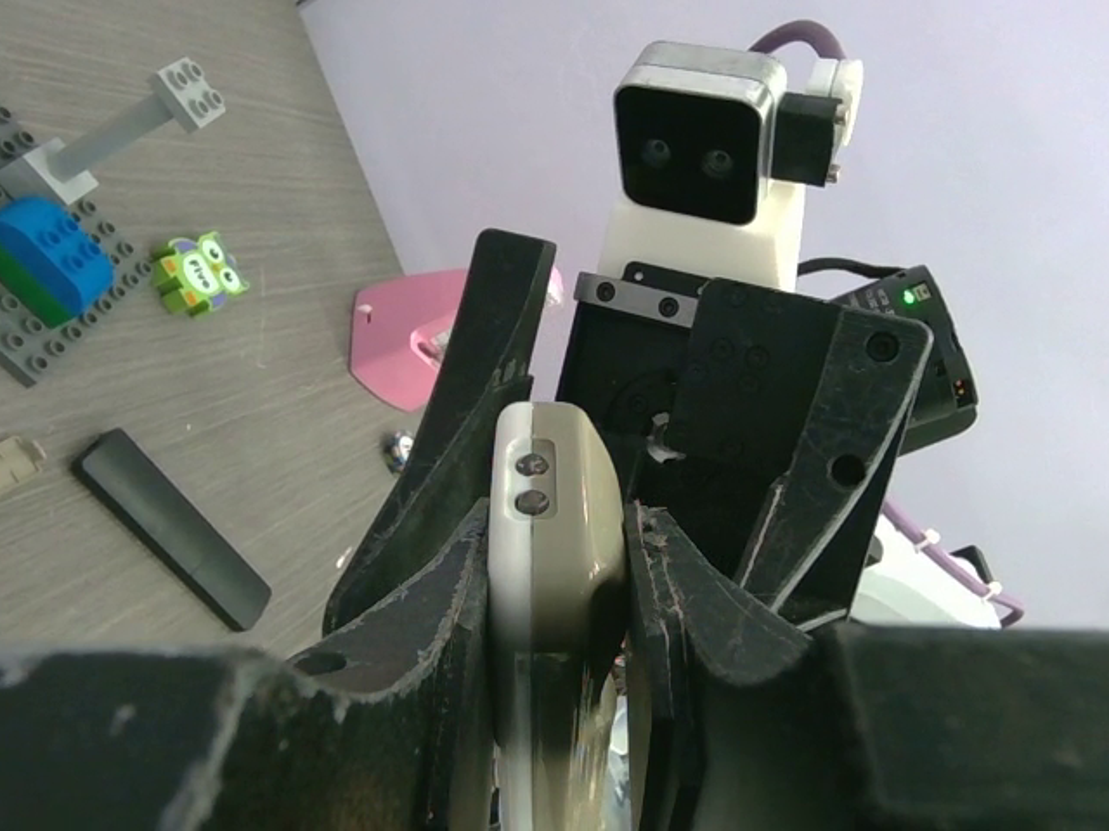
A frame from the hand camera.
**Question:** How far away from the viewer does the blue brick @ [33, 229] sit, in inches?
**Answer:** 15.6

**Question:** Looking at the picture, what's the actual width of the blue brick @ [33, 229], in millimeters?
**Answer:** 36

